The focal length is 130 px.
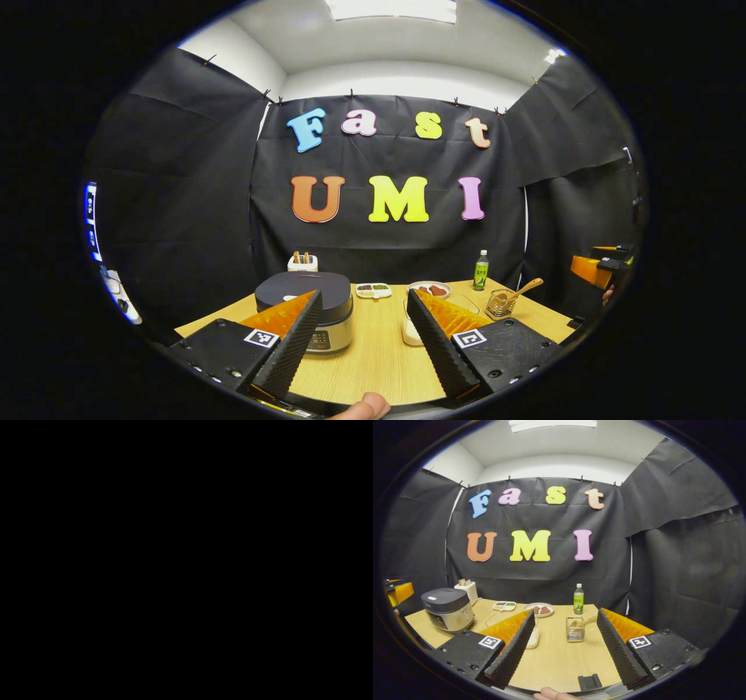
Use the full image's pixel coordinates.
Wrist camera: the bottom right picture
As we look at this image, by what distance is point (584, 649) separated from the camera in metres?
0.336

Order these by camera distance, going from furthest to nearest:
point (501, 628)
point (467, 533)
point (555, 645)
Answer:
point (467, 533) → point (555, 645) → point (501, 628)

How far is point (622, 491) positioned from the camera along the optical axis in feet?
3.221

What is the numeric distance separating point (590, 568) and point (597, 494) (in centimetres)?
86.4

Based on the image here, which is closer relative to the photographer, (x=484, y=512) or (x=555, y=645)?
(x=555, y=645)

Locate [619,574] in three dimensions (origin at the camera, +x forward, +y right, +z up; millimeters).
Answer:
(1019, 535, -143)

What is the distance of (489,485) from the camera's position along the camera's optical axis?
95.2cm

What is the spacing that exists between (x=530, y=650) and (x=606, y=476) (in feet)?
6.050

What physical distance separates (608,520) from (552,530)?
21.10 inches

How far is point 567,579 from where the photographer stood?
3.433 ft

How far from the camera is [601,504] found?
1.059 metres

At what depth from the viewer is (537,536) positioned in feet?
3.458

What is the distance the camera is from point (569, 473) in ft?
3.513

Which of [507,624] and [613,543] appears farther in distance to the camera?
[613,543]

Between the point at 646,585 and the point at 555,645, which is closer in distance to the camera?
the point at 555,645

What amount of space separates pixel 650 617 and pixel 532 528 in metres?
1.259

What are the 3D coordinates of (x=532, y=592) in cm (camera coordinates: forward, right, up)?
(102.1, -23.1, -31.9)

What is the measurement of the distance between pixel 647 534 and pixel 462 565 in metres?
1.584

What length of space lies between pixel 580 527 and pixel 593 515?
0.203 metres

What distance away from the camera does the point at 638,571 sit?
2.857 ft

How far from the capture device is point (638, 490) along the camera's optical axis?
0.726 metres

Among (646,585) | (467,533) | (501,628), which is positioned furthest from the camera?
(467,533)

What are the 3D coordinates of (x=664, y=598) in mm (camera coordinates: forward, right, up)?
(519, 639, -266)
